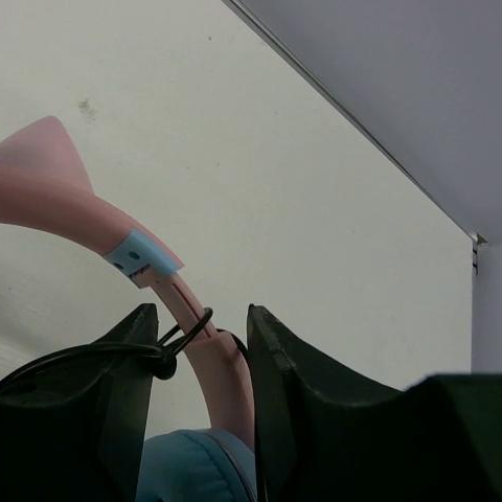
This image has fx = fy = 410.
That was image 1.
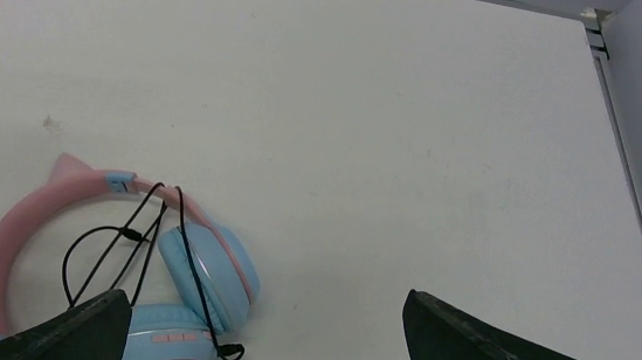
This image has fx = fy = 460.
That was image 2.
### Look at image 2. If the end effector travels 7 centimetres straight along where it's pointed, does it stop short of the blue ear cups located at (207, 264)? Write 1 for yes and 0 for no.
1

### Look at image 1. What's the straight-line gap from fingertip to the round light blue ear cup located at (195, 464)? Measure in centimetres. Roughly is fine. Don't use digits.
five centimetres

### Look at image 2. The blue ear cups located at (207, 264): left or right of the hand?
left

